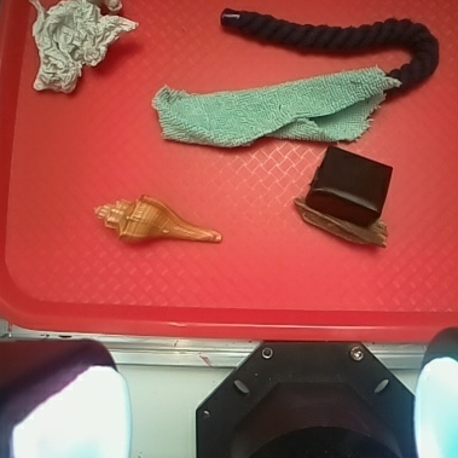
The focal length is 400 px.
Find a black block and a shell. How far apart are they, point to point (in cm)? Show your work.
Black block: pixel (349, 186), depth ≈ 25.7 cm
Shell: pixel (150, 220), depth ≈ 27.2 cm
Gap in the image plane ≈ 13.4 cm
Depth gap = 27.2 − 25.7 = 1.5 cm
Distance = √(gap in the image plane² + depth gap²) = √(13.4² + 1.5²) = 13.5 cm
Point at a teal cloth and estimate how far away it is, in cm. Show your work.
Position in the image: (270, 114)
Edges: (160, 123), (380, 102)
Size in pixels = √((380 − 160)² + (123 − 102)²) = 221 px
Physical size ≈ 15.7 cm
Distance = focal length × physical size ÷ size in pixels = 400 × 15.7 ÷ 221 = 28.4 cm
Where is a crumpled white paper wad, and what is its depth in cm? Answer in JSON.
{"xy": [71, 28], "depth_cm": 28.0}
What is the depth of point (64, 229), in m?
0.292
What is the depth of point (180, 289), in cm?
28.8
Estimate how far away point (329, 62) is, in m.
0.297
